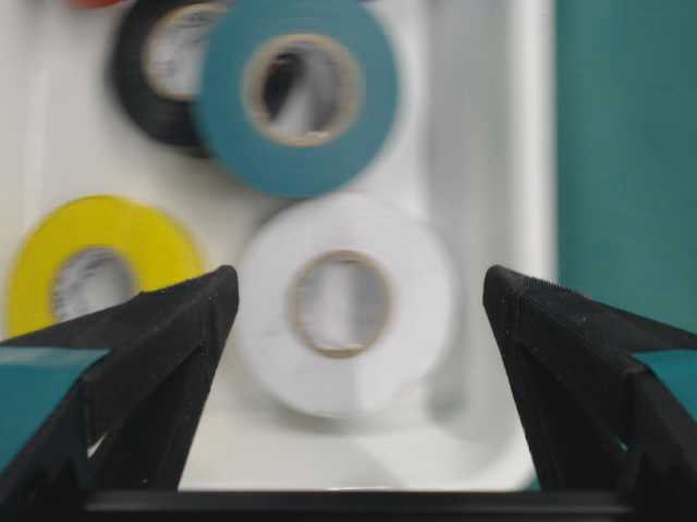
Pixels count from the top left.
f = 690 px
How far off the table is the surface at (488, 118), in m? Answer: It's 0.017 metres up.
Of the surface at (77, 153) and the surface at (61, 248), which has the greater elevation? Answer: The surface at (61, 248) is higher.
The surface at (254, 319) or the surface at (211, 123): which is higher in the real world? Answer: The surface at (211, 123) is higher.
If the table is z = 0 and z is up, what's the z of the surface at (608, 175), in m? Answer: Its height is 0.000 metres.
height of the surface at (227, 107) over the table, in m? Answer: It's 0.037 metres up.
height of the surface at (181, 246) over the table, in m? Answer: Its height is 0.020 metres.
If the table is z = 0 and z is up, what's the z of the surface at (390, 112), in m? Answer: It's 0.018 metres up.
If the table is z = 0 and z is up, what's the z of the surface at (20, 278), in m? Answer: It's 0.027 metres up.
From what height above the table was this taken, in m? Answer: It's 0.244 metres up.
